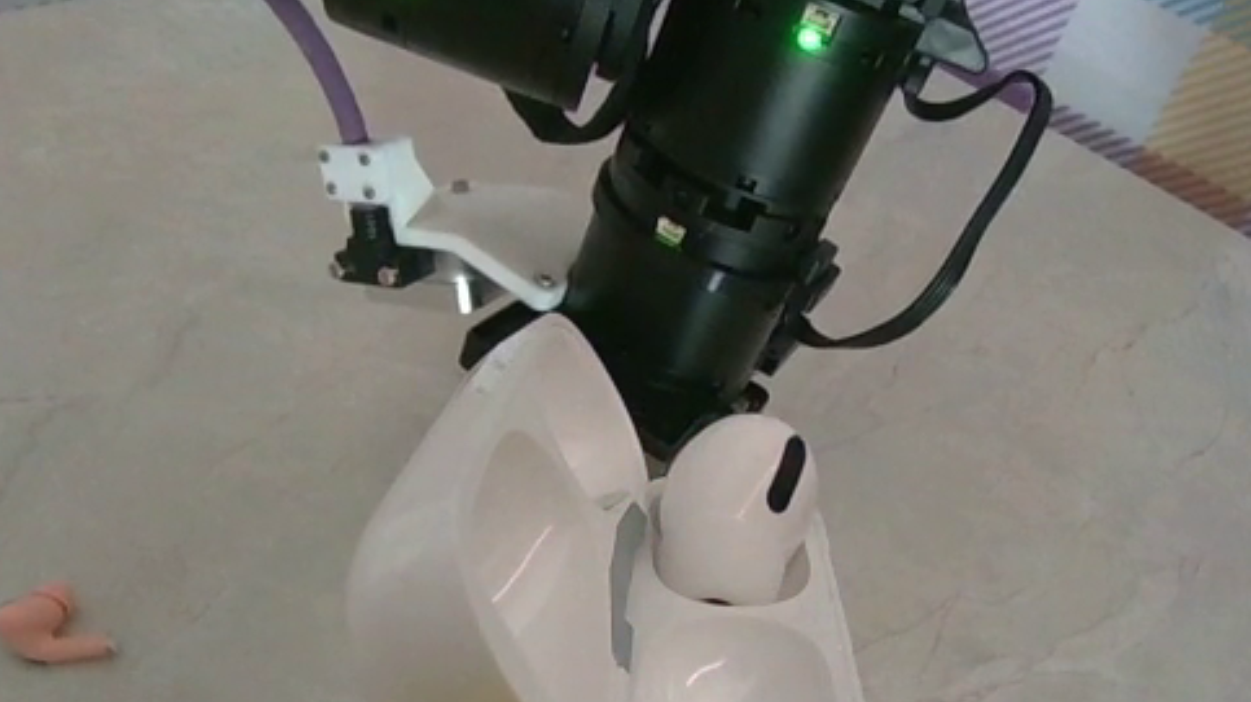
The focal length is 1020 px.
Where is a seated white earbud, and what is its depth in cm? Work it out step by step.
Location: (742, 490)
Edges: (666, 489), (806, 529)
Span in pixels = √((806 − 666)² + (529 − 489)²) = 146 px
Physical span ≈ 1.4 cm
Distance from the camera = focal length × physical span ÷ span in pixels = 1020 × 1.4 ÷ 146 = 9.8 cm
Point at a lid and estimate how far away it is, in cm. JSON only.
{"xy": [501, 545], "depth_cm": 7.2}
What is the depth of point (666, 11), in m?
0.231
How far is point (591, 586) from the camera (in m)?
0.080
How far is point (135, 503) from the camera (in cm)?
33.2
